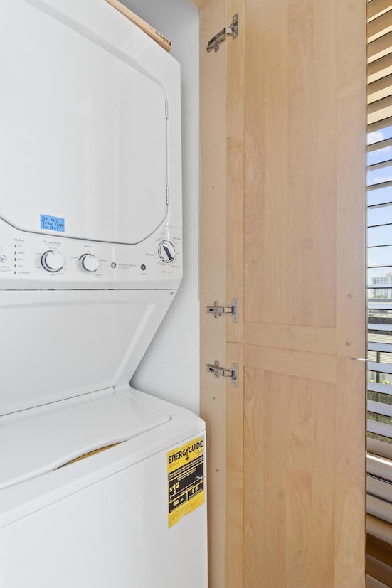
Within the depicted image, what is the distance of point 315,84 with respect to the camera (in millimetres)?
1065

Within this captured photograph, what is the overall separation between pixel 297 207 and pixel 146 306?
686 mm

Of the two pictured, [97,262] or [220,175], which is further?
[220,175]

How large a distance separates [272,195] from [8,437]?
3.92 feet

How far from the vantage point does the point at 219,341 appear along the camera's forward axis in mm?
1363

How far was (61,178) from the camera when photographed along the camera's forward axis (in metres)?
1.03

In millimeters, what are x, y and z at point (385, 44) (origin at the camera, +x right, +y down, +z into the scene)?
(570, -749, 988)

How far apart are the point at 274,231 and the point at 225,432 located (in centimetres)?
80

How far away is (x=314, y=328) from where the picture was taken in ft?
3.54

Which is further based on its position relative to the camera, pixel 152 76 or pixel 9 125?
pixel 152 76

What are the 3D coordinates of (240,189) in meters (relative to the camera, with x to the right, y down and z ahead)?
(0.17, -0.40, 1.27)

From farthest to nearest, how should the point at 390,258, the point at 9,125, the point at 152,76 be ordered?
the point at 152,76
the point at 390,258
the point at 9,125

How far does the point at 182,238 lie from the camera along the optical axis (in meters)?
1.46

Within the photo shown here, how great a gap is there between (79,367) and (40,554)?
0.62 m

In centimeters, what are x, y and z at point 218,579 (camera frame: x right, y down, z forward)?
(9, 113, 134)

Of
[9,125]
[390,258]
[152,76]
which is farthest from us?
[152,76]

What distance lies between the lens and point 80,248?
1081 mm

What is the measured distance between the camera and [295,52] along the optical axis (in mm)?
1114

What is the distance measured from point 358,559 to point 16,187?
1.43 meters

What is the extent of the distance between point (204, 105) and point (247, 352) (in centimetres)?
105

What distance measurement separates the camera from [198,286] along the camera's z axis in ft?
4.76

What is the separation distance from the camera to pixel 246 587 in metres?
1.25

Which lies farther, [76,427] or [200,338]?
[200,338]
